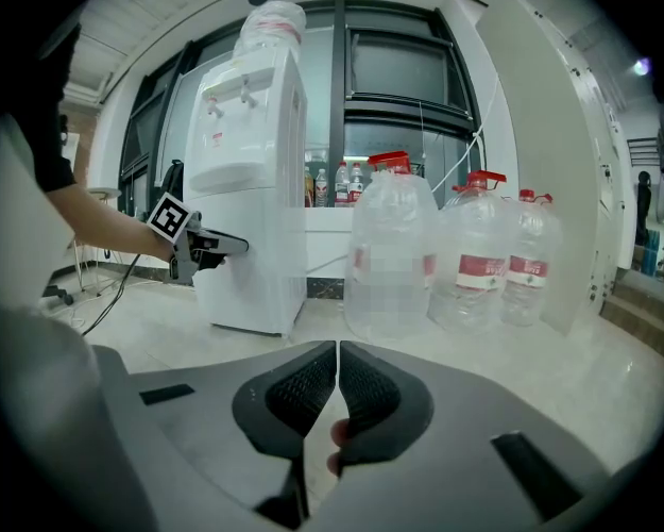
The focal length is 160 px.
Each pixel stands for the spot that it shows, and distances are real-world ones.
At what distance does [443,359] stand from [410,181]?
460 millimetres

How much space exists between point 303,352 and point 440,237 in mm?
448

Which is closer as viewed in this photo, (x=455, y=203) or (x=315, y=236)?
(x=455, y=203)

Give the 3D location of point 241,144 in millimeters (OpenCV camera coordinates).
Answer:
(-232, -309, 319)

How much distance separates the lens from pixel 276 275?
377 mm

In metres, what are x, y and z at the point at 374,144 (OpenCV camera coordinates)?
(0.256, -0.740, 0.816)

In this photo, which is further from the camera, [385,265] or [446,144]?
[446,144]

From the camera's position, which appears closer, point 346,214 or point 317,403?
point 317,403

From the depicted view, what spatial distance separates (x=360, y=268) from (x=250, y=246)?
28.9 cm

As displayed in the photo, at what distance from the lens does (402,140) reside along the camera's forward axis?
802 millimetres

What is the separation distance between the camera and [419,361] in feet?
0.243

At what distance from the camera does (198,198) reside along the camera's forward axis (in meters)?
0.335

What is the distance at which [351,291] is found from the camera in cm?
48.1

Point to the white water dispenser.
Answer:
(251,155)

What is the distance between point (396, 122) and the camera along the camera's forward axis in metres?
0.766

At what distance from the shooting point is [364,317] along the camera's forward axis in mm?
428

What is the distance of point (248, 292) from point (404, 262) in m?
0.400

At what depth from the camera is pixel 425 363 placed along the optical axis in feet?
0.233
